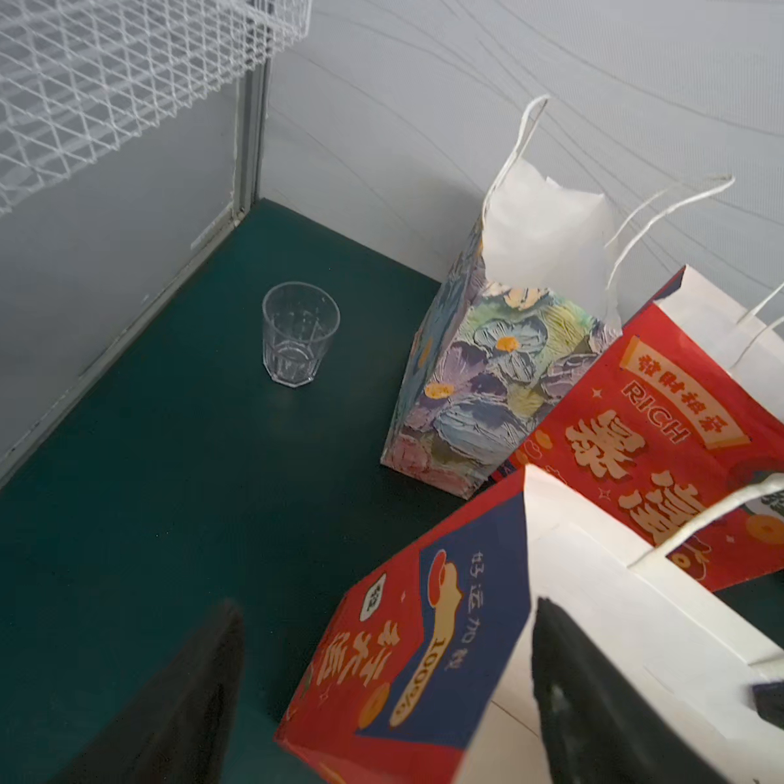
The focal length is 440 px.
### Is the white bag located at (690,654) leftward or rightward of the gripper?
Right, that's it.

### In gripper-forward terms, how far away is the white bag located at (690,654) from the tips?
6.2 centimetres or so.

